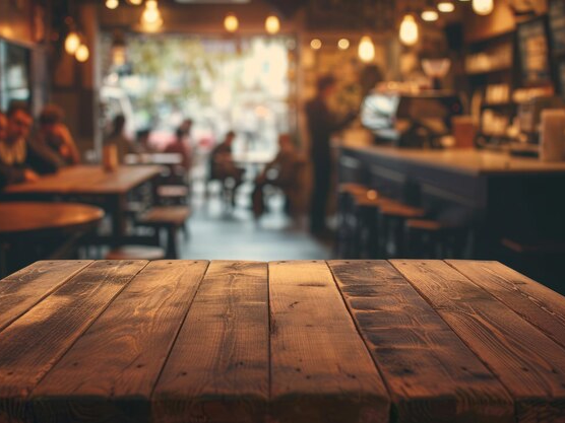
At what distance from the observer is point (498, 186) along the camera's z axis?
4672mm

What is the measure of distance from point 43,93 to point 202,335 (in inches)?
368

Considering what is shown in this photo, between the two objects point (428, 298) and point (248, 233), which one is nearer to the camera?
point (428, 298)

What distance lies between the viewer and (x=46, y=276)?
2372 millimetres

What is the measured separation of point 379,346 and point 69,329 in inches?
27.3

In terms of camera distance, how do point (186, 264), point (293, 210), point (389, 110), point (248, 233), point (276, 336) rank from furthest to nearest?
point (293, 210), point (248, 233), point (389, 110), point (186, 264), point (276, 336)

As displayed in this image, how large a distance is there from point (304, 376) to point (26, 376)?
0.51m

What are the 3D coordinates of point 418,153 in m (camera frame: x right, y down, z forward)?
(1.09, -0.47, 6.49)

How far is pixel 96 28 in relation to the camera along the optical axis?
1130cm

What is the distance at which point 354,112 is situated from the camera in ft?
31.8

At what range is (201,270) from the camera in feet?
8.10

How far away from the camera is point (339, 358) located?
1586mm

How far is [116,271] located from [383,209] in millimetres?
4085

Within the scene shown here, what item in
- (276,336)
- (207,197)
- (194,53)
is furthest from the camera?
(194,53)

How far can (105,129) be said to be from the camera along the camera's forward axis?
12288 mm

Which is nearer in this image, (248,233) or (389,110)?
(389,110)

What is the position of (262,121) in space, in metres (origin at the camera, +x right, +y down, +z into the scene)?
(-0.50, -2.27, 20.14)

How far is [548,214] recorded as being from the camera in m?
4.73

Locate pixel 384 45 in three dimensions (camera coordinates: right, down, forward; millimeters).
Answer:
(1476, -2409, 11625)

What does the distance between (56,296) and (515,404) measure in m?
1.24

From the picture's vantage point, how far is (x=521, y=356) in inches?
63.6

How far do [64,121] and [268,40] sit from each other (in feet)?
11.9

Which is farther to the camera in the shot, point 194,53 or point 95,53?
point 194,53
